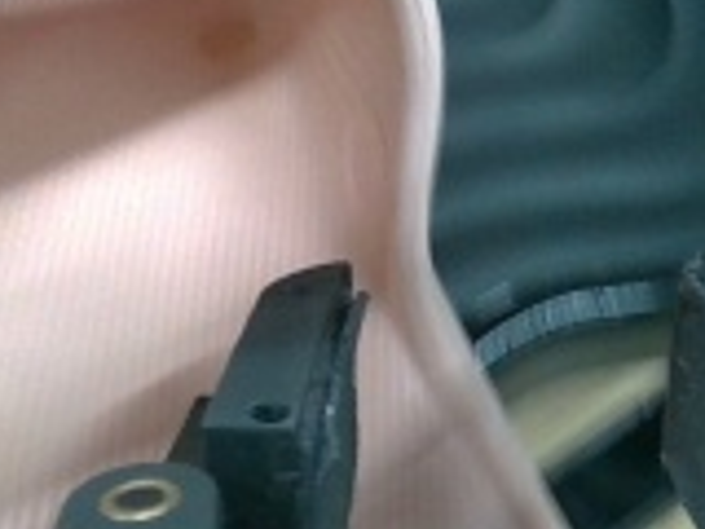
Range to the point at (x=526, y=420) in mm? Digits only. Answer: 290
Say the depth of the point at (x=579, y=143). Answer in mm. Digits only. Answer: 219
Is the point at (x=500, y=90) in front of the point at (x=85, y=182), as seen from the camera? (yes/no) Answer: no
Estimate the distance from the camera to the point at (x=37, y=266). Answer in mm. Digits only. Answer: 153
What's the camera depth reading for the point at (x=301, y=513) in mm? Digits only. Answer: 76
